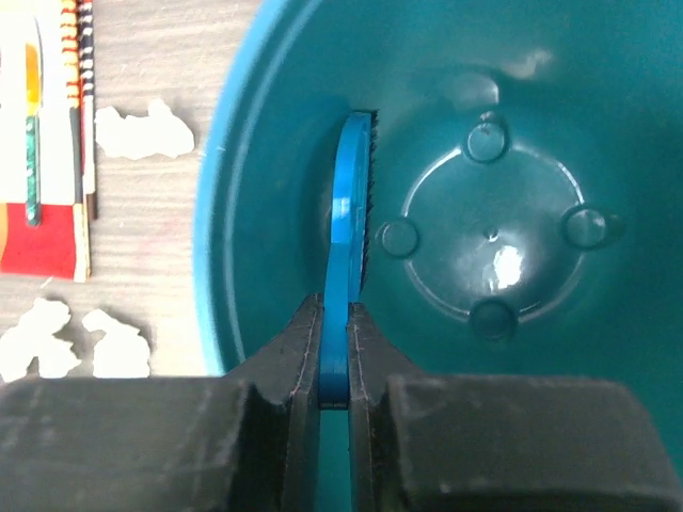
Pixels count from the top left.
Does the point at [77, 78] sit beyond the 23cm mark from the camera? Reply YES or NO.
YES
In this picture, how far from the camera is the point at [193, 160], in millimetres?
411mm
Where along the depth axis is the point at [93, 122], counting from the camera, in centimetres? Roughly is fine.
42cm
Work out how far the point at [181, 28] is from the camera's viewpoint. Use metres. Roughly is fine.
0.40m
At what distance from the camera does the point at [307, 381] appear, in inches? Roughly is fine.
3in
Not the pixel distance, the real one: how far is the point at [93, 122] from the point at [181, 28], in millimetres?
132mm
